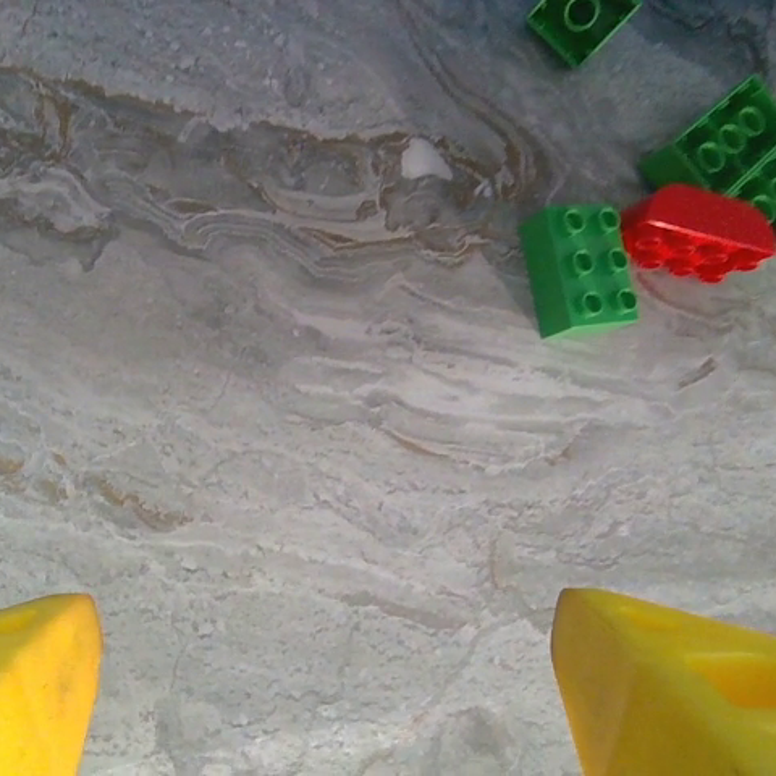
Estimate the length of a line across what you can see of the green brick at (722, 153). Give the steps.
Physical span: about 3.2 cm
Endpoints: (697, 121), (743, 180)
Span in the image = sqrt((743 - 697)^2 + (180 - 121)^2) = 75 px
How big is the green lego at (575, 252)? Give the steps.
Physical span: about 4.7 cm
Endpoints: (566, 208), (591, 331)
Span in the image = sqrt((591 - 566)^2 + (331 - 208)^2) = 126 px
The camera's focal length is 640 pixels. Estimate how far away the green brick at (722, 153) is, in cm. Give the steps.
Distance from the camera = focal length * physical span / span in the image = 640 * 3.2 / 75 = 27.3 cm
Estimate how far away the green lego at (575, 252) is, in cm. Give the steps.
Distance from the camera = focal length * physical span / span in the image = 640 * 4.7 / 126 = 23.9 cm
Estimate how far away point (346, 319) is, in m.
0.23
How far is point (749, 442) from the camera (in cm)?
27.2
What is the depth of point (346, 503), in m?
0.22
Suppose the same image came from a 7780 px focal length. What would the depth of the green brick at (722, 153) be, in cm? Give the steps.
Distance from the camera = focal length * physical span / span in the image = 7780 * 3.2 / 75 = 331.9 cm
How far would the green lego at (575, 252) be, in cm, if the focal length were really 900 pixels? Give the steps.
Distance from the camera = focal length * physical span / span in the image = 900 * 4.7 / 126 = 33.6 cm
